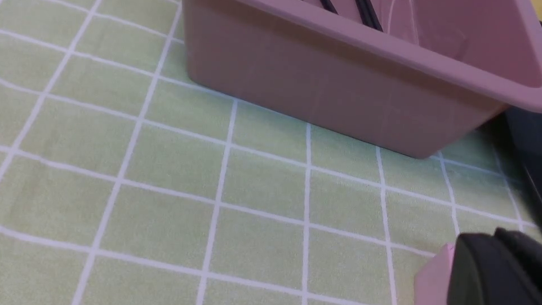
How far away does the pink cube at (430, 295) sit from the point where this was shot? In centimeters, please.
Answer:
24.8 centimeters from the camera.
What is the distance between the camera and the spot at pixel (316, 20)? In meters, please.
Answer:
Depth: 0.233 meters.
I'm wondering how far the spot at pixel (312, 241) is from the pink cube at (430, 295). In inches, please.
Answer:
Around 2.5 inches.
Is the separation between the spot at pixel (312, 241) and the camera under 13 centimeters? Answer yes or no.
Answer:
no
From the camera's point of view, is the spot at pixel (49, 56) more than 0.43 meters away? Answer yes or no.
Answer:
no
